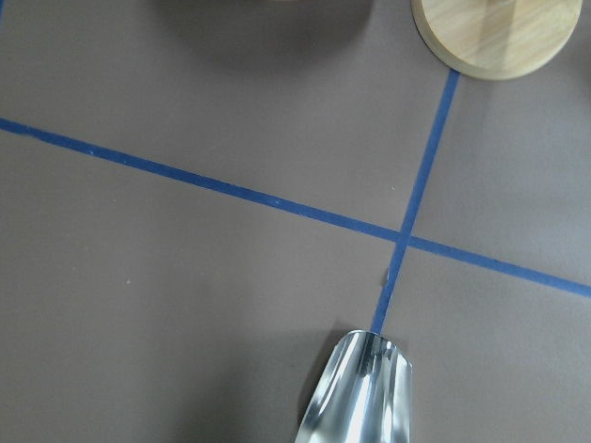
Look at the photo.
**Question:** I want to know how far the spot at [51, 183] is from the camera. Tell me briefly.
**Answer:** The z-distance from the camera to the spot at [51, 183] is 38.4 cm.

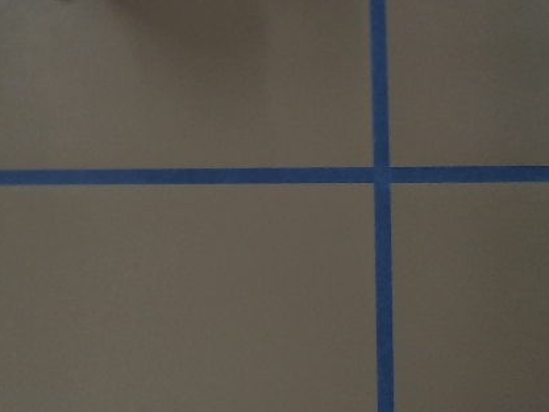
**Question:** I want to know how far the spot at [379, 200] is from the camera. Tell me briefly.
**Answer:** The z-distance from the camera to the spot at [379, 200] is 37.4 cm.

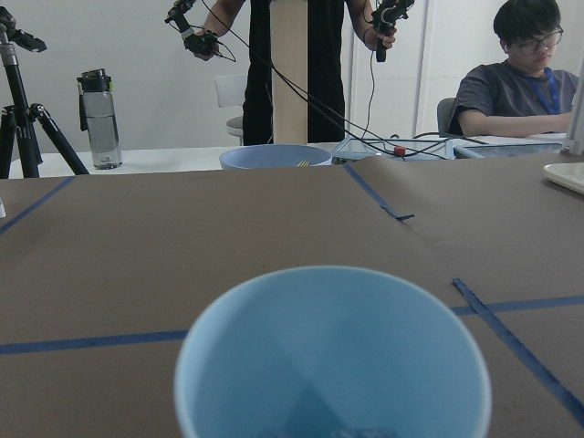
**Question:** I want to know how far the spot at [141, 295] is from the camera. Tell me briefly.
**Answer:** The z-distance from the camera to the spot at [141, 295] is 31.3 cm.

